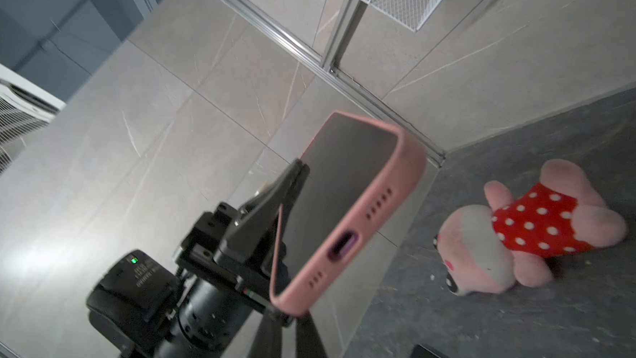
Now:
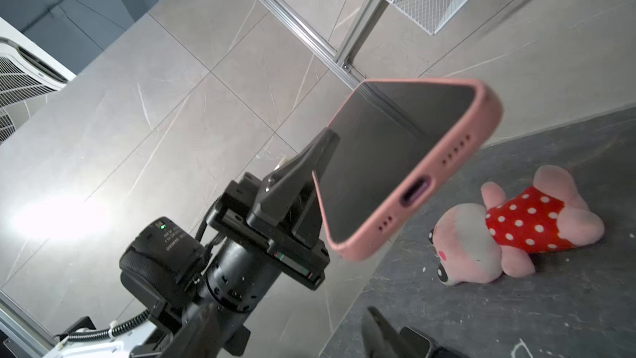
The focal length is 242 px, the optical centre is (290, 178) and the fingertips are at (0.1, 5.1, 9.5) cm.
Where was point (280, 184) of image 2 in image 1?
[248, 219]
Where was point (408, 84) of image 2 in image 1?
[358, 122]
